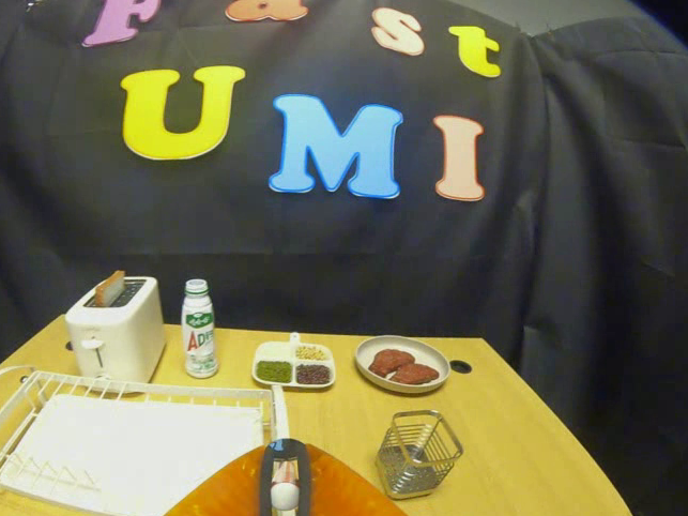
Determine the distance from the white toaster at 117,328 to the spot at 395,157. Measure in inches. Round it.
Looks like 29 inches.
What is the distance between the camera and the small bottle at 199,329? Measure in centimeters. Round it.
The camera is 52 centimeters from the small bottle at 199,329.
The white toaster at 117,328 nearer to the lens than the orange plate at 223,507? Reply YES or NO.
NO
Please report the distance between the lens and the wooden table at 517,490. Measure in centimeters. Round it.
Close to 32 centimeters.
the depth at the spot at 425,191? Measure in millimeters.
Approximately 880 millimeters.
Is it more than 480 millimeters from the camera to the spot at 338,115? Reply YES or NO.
YES
